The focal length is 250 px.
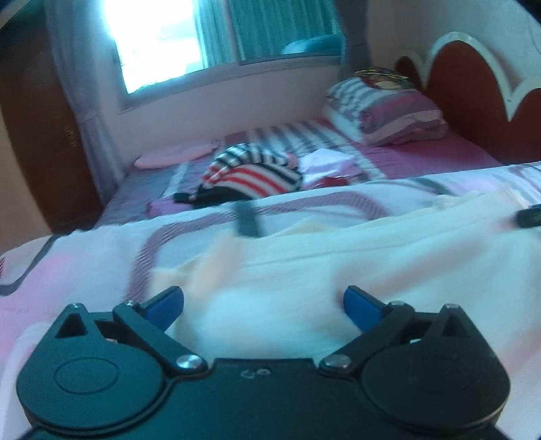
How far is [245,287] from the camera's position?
0.186 metres

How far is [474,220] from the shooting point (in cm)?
19.2

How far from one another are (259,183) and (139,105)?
134.0 cm

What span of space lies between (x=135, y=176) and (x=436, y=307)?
150.1 centimetres

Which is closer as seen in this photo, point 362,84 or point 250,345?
point 250,345

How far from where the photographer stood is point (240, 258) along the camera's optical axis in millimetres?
210

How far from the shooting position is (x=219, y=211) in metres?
0.287

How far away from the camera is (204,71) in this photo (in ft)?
4.617

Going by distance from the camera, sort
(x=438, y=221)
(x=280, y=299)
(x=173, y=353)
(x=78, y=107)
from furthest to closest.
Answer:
(x=78, y=107)
(x=438, y=221)
(x=280, y=299)
(x=173, y=353)

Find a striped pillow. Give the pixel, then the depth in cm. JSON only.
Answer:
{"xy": [385, 114], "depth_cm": 100.6}

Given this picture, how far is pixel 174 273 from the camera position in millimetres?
208

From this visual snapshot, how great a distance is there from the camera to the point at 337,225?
0.751ft

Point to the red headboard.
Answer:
(473, 85)

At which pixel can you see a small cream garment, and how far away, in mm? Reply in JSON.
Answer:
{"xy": [338, 257], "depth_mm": 195}

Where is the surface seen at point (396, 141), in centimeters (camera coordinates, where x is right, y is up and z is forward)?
(63.9, 42.1, 104.7)

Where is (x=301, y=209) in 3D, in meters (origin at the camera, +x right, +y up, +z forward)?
(0.039, 0.021, 0.260)

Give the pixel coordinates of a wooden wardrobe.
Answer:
(38,135)

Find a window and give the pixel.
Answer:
(159,43)

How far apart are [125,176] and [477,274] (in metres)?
1.860

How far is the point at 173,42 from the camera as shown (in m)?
1.350

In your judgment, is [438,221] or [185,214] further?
[185,214]

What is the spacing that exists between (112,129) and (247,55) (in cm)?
110.2
